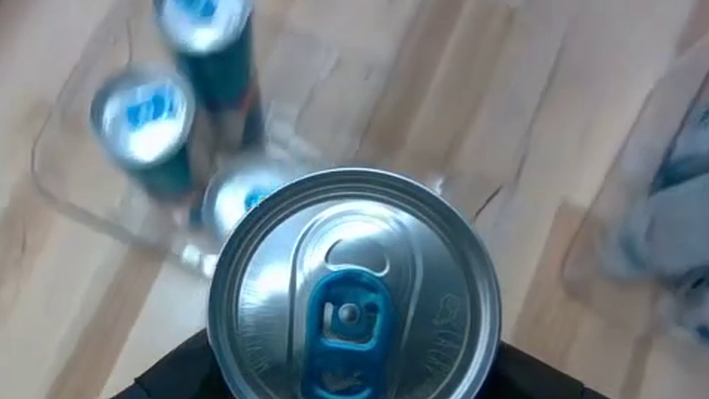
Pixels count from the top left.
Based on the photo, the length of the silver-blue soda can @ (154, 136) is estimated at 7.7 centimeters.
